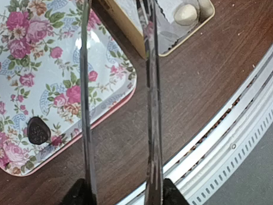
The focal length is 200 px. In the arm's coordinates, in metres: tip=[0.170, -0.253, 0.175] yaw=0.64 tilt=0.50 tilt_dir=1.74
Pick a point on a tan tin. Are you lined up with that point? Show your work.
Tan tin: at (106, 6)
Where the gripper would land: (93, 126)
Gap right in the image ≈ 0.014 m
Gap up in the image ≈ 0.153 m
Image right, in the arm's axes = (cos(yaw), sin(yaw)) = (cos(0.64), sin(0.64)) = (0.802, 0.597)
Image up, in the arm's axes = (-sin(yaw), cos(yaw)) = (-0.597, 0.802)
Move = gap right · image right + gap up · image up = 0.014 · (0.802, 0.597) + 0.153 · (-0.597, 0.802) = (-0.080, 0.131) m
Target = tip + move = (0.170, -0.253) + (-0.080, 0.131) = (0.090, -0.122) m
Length of the move = √((-0.080)² + 0.131²) = 0.153 m
Lined up (within 0.02 m)? 0.153 ≥ 0.02, so no
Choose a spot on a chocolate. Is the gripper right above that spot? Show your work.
Chocolate: at (37, 130)
Where the gripper would land: (93, 126)
Gap right in the image ≈ -0.069 m
Gap up in the image ≈ 0.000 m
Image right, in the arm's axes = (cos(yaw), sin(yaw)) = (cos(0.64), sin(0.64)) = (0.802, 0.597)
Image up, in the arm's axes = (-sin(yaw), cos(yaw)) = (-0.597, 0.802)
Move = gap right · image right + gap up · image up = -0.069 · (0.802, 0.597) + 0.000 · (-0.597, 0.802) = (-0.055, -0.041) m
Target = tip + move = (0.170, -0.253) + (-0.055, -0.041) = (0.115, -0.294) m
Length of the move = √((-0.055)² + (-0.041)²) = 0.069 m
Lined up (within 0.02 m)? 0.069 ≥ 0.02, so no
